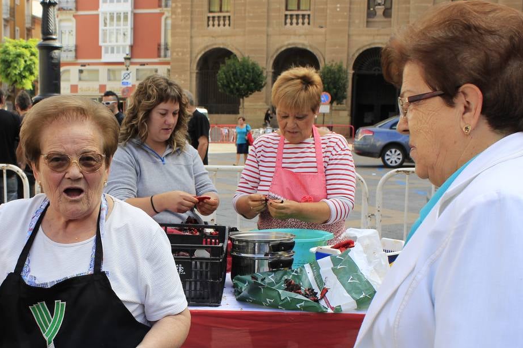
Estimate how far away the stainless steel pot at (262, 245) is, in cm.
321.1
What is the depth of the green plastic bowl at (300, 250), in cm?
346.9
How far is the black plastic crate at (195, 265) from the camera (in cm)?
309.6
